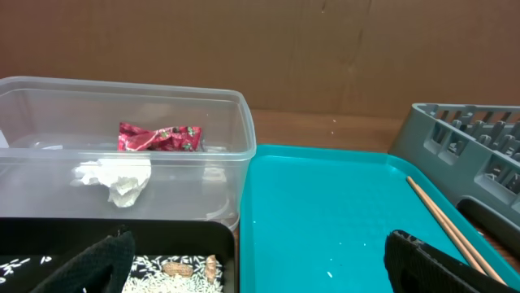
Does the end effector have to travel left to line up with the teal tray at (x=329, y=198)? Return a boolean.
False
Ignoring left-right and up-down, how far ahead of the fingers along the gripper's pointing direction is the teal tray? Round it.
23 centimeters.
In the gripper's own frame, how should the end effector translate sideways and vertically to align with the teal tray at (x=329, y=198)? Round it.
10 centimeters right and 16 centimeters down.
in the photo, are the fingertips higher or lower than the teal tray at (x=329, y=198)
Lower.
